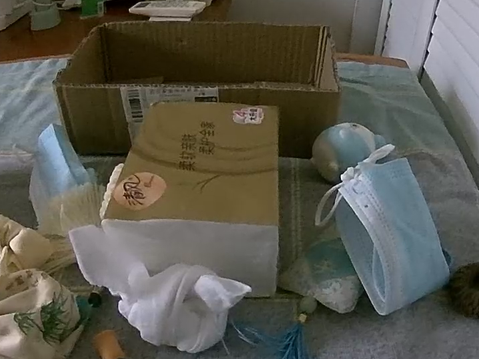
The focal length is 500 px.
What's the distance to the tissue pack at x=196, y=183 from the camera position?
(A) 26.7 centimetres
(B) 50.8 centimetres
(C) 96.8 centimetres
(A)
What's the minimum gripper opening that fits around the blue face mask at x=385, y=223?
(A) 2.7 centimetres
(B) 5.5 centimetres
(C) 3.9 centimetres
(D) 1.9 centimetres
(B)
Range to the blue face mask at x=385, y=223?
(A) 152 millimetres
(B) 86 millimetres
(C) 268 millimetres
(C)
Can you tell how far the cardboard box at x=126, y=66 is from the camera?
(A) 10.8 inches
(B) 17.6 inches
(B)
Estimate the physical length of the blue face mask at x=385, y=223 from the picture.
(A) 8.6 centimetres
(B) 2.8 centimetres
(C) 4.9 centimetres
(A)
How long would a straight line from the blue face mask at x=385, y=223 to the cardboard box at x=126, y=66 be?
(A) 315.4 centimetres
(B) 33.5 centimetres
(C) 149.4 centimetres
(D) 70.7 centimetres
(B)
